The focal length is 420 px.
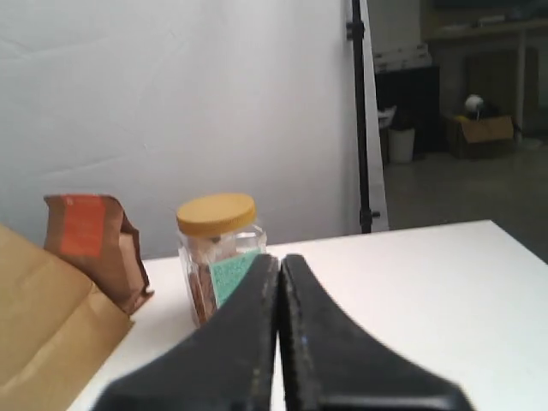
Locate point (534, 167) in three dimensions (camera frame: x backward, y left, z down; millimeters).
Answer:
(-2703, -1660, -135)

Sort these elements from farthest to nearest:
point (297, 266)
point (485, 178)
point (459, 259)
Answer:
1. point (485, 178)
2. point (459, 259)
3. point (297, 266)

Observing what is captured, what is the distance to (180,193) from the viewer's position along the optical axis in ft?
3.145

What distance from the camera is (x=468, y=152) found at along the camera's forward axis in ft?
9.442

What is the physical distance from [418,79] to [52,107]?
2616 millimetres

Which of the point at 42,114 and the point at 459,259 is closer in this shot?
the point at 459,259

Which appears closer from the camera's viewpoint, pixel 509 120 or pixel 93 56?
pixel 93 56

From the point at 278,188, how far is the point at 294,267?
0.854 metres

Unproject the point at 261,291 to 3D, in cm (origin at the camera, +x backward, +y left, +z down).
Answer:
(-9.3, 0.2, 2.3)

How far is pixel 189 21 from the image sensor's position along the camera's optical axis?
2.768ft

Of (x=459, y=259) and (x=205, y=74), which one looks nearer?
(x=459, y=259)

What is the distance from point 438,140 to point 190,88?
2.635 m

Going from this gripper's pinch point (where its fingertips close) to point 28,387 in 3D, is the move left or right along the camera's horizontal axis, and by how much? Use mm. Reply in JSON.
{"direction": "left", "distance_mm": 233}

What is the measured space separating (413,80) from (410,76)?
1.36 inches

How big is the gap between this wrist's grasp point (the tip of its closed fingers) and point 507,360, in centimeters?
40.8

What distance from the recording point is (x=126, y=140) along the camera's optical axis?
3.009 feet

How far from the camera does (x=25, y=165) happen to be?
92.8cm

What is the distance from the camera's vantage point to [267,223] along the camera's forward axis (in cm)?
98.8

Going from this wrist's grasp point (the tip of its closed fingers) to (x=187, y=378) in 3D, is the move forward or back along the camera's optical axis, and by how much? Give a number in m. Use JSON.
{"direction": "back", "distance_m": 0.063}

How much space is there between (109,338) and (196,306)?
11.4cm

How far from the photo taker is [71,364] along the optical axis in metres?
0.458

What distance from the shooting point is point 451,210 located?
2.250m

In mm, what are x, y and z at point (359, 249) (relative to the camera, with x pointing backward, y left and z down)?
(-679, -139, 98)

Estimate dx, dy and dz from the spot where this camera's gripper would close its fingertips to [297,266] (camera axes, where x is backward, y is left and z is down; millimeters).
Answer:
(12, -5, -14)

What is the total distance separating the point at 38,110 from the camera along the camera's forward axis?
2.925 feet

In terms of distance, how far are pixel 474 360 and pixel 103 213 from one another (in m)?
0.470

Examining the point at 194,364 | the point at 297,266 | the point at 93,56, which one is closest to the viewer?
the point at 194,364
